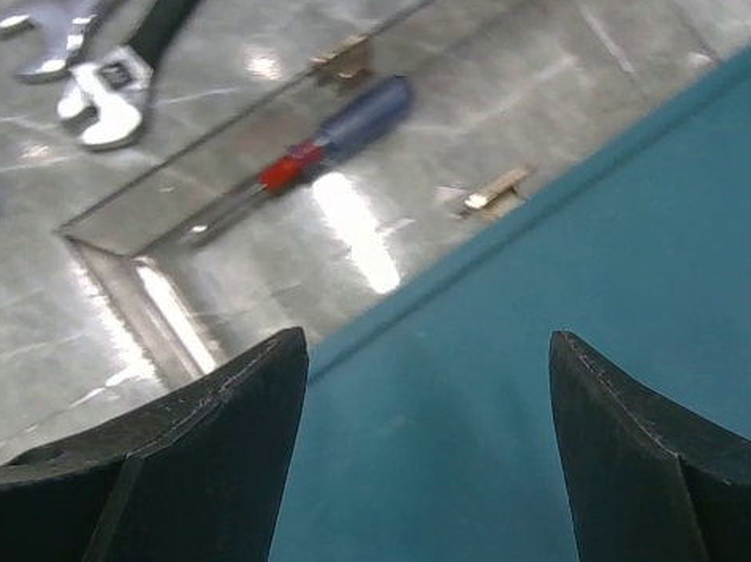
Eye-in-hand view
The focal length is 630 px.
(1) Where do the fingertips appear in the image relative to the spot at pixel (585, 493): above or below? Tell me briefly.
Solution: The fingertips appear above the spot at pixel (585, 493) in the image.
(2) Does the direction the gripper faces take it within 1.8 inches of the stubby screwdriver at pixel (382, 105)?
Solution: no
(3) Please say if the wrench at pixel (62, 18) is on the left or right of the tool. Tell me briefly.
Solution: Left for the wrench at pixel (62, 18).
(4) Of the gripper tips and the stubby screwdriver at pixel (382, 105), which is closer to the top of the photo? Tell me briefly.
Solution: The stubby screwdriver at pixel (382, 105) is closer to the top edge than the gripper tips.
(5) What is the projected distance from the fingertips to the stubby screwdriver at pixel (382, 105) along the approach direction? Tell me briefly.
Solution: About 9 inches, forward only.
